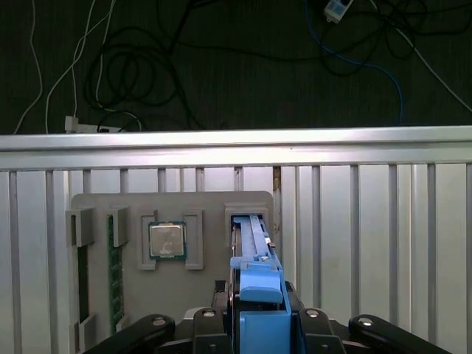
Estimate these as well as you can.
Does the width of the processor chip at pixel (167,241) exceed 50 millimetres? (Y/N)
N
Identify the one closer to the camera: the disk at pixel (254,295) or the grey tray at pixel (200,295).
disk
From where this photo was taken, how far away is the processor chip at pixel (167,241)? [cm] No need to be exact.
29
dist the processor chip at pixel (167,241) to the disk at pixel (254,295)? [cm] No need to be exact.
18
